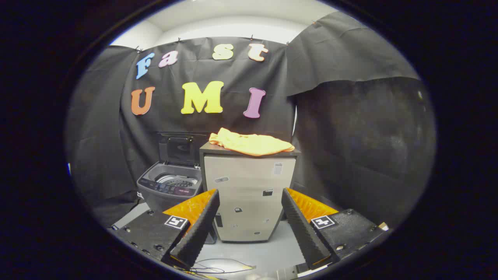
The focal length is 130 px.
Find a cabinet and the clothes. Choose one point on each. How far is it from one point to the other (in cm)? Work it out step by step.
Cabinet: pixel (249, 195), depth ≈ 49.1 cm
Clothes: pixel (250, 143), depth ≈ 50.1 cm
Offset across the image ≈ 25.4 cm
Depth offset = 50.1 - 49.1 = 1.0 cm
Distance = √(offset across the image² + depth offset²) = √(25.4² + 1.0²) = 25.4 cm
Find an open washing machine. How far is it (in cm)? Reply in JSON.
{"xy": [171, 186], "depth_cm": 47.6}
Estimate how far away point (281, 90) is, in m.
0.983
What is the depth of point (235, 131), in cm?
106.7
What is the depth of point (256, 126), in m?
1.082
